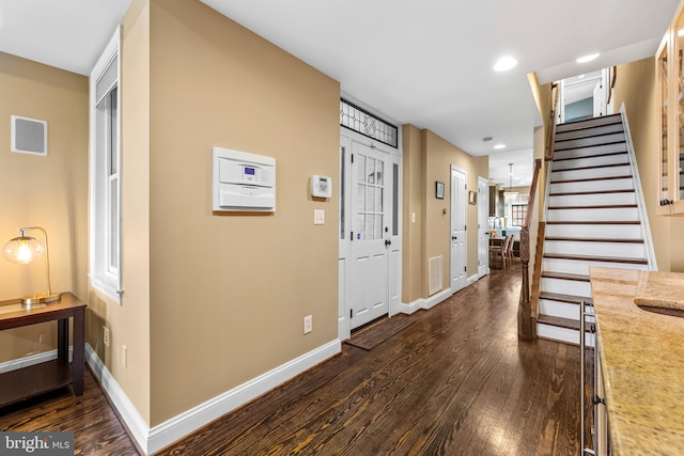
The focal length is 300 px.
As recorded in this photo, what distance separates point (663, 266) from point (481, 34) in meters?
2.49

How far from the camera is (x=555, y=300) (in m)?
3.10

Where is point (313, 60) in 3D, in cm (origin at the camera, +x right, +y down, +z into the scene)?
(-22, -129, 231)

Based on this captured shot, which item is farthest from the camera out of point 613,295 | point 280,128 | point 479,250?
point 479,250

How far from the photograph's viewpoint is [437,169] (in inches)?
169

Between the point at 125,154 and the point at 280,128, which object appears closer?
the point at 125,154

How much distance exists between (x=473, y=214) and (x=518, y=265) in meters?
3.27

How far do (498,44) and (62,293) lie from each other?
374 centimetres

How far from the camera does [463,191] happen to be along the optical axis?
5.26 m

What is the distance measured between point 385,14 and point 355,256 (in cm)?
209

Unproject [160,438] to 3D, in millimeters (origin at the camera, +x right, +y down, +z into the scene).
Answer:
(-944, 1097, 1568)

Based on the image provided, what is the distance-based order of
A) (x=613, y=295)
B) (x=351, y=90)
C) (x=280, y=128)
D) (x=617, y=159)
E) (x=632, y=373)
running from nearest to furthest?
1. (x=632, y=373)
2. (x=613, y=295)
3. (x=280, y=128)
4. (x=351, y=90)
5. (x=617, y=159)

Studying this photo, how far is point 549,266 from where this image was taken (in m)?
3.56

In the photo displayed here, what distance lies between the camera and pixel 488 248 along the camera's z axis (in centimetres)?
701

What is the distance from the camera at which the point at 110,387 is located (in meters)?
1.98

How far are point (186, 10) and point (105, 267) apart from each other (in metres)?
1.89

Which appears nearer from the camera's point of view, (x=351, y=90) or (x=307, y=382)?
(x=307, y=382)

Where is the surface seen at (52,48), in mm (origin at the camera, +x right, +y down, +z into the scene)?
(-2019, -1254, 2102)

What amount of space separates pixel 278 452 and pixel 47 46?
300 cm

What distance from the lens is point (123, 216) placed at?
180 cm

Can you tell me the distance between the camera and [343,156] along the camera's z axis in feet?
9.99

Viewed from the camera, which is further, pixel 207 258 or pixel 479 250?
pixel 479 250

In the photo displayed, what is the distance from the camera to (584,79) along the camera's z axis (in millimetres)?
7566
